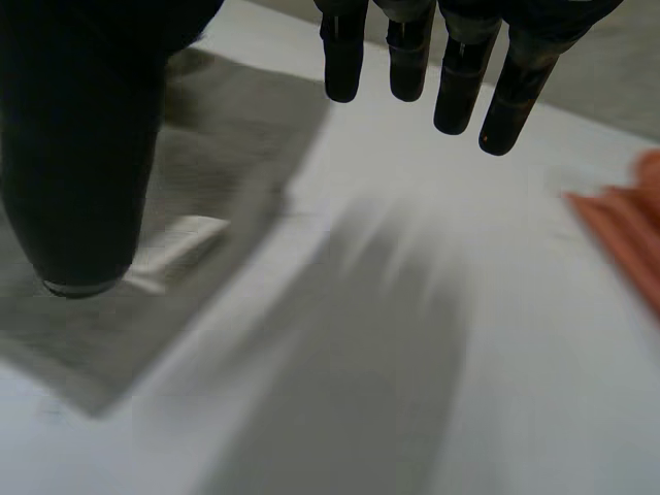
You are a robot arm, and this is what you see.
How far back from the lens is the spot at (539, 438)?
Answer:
17.1 cm
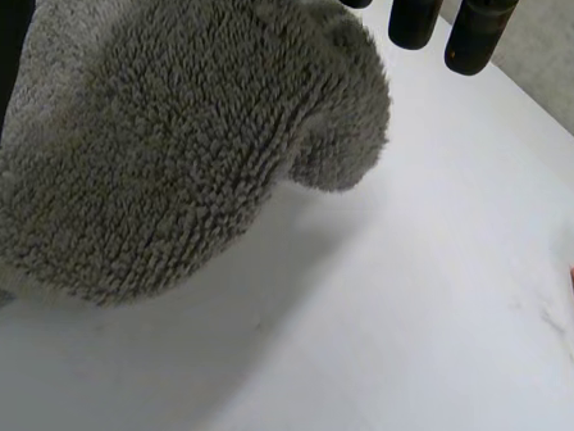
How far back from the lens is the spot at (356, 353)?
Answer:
20.2 cm
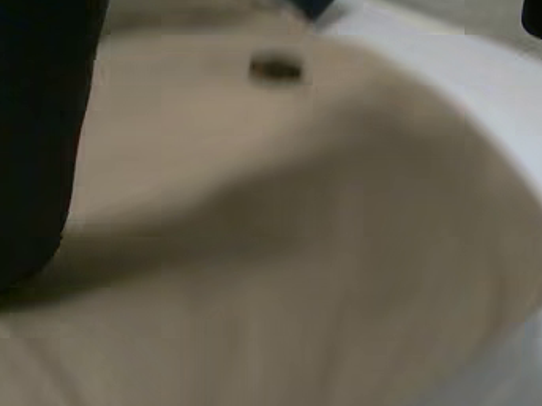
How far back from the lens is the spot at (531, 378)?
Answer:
22.4 cm
